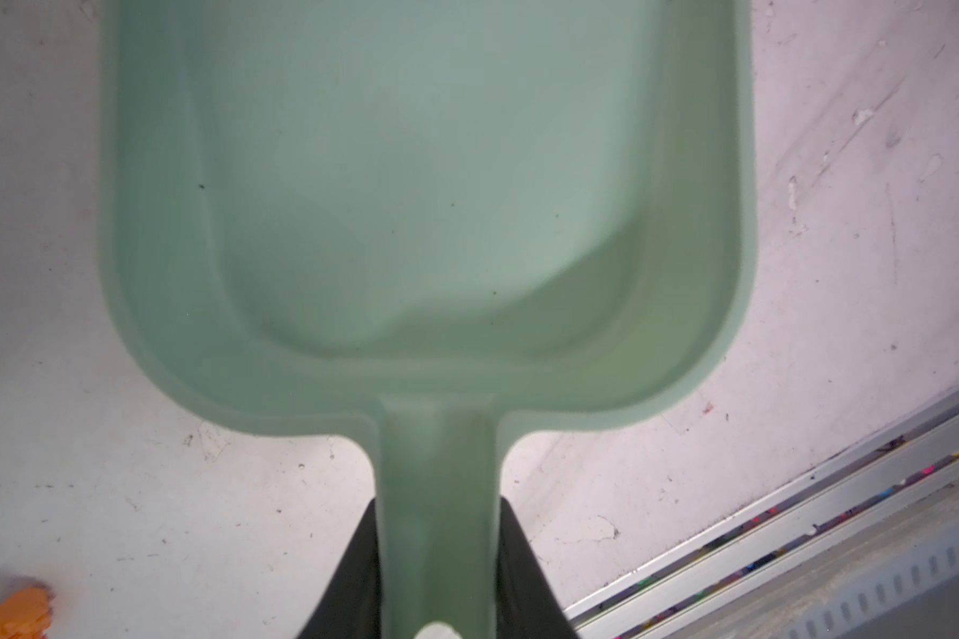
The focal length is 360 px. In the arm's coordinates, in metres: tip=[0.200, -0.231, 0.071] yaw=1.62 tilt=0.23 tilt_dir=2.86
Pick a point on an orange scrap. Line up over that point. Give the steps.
Orange scrap: pixel (21, 618)
Where the gripper would land: (438, 524)
Offset right in the picture ≈ -0.165 m
Offset up in the picture ≈ -0.075 m
Picture right, in the arm's axes = (cos(yaw), sin(yaw)) = (cos(1.62), sin(1.62)) = (-0.049, 0.999)
Picture up, in the arm's axes = (-sin(yaw), cos(yaw)) = (-0.999, -0.049)
Move = offset right · picture right + offset up · picture up = -0.165 · (-0.049, 0.999) + (-0.075) · (-0.999, -0.049) = (0.083, -0.161) m
New position = tip + move = (0.200, -0.231) + (0.083, -0.161) = (0.283, -0.392) m
Distance to move = √(0.083² + (-0.161)²) = 0.181 m
Lined up to begin with (within 0.02 m)? 0.181 ≥ 0.02, so no
